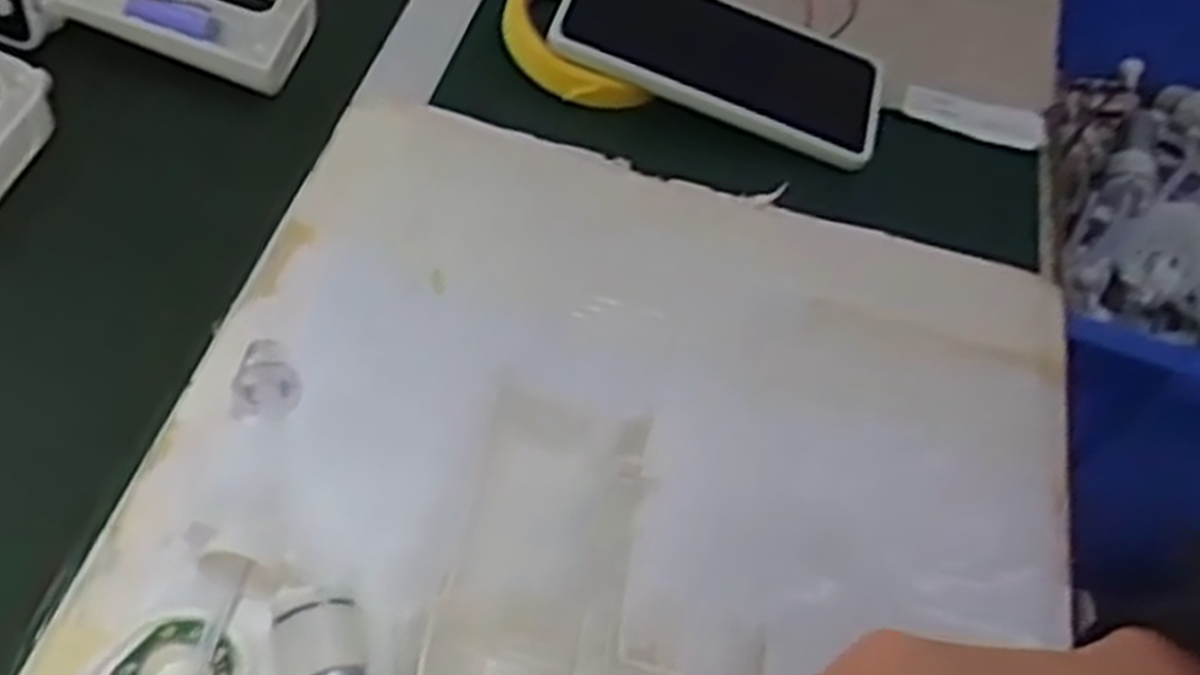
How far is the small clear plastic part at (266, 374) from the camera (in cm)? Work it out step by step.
Opposite edges: (267, 338), (267, 418)
Actual span ≈ 3.0 cm
Apparent span = 418 - 338 = 80 px
Focal length ≈ 1110 px
Distance from the camera = focal length * actual span / apparent span = 1110 * 3.0 / 80 = 41.6 cm
